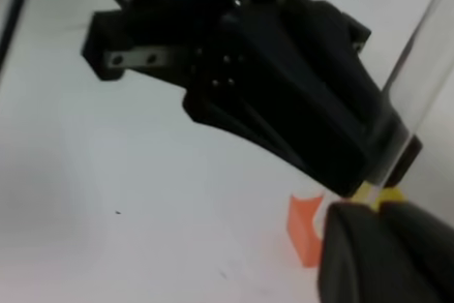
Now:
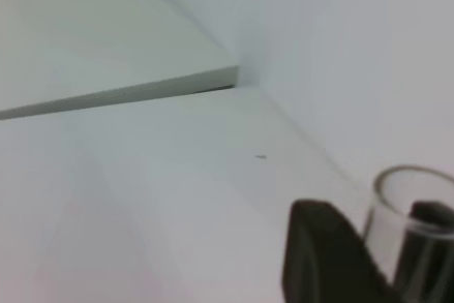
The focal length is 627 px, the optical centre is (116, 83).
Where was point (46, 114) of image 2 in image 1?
hidden
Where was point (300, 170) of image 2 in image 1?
out of view
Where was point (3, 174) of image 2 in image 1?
hidden
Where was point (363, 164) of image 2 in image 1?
out of view
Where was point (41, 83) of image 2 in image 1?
out of view
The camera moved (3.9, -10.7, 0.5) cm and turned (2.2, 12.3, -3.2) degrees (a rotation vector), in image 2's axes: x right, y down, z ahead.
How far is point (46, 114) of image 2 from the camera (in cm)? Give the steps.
Same point in image 1: hidden, so can't triangulate
Depth ≈ 77.2 cm
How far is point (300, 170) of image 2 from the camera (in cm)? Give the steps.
Same point in image 1: out of view, so can't triangulate
Depth ≈ 69.9 cm
